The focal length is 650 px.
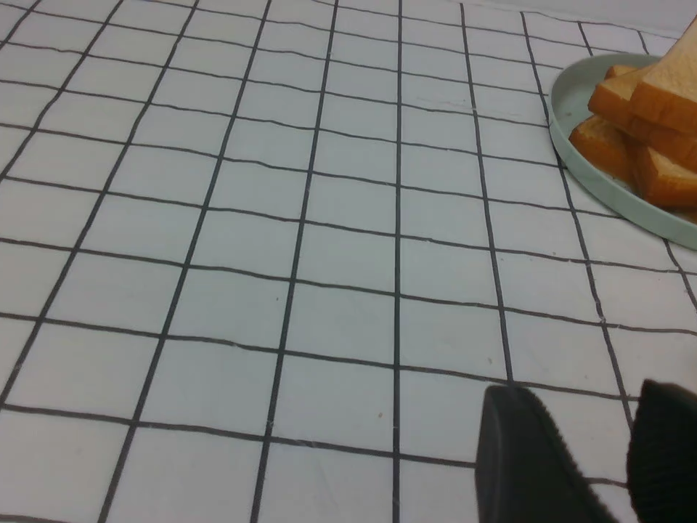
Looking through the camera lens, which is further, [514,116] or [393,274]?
[514,116]

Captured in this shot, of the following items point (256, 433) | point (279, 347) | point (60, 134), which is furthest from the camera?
point (60, 134)

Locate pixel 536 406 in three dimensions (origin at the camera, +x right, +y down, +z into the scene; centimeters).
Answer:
(3.0, 2.3, 10.6)

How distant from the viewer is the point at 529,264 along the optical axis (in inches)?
12.77

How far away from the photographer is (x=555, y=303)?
0.309 meters

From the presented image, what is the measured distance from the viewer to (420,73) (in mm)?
435

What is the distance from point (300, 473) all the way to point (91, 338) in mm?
98

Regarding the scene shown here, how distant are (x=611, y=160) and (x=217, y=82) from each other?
0.762ft

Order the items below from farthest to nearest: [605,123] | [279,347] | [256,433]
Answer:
[605,123]
[279,347]
[256,433]

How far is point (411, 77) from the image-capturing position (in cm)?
43.0

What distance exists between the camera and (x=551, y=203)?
36.1cm

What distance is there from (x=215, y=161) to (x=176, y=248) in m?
0.065

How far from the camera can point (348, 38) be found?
0.452 metres

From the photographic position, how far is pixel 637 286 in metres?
0.326

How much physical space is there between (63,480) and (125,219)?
0.415ft

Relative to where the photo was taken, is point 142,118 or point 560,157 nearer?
point 142,118

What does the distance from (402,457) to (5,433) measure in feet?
0.459

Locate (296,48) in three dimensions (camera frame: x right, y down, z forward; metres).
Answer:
(-0.034, -0.140, 0.432)

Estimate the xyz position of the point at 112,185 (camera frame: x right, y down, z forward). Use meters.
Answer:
(-0.115, -0.037, 0.316)

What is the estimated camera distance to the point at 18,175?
1.020ft

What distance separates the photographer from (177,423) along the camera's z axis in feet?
0.775

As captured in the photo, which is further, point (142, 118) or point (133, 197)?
point (142, 118)

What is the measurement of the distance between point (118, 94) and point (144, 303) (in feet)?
0.507
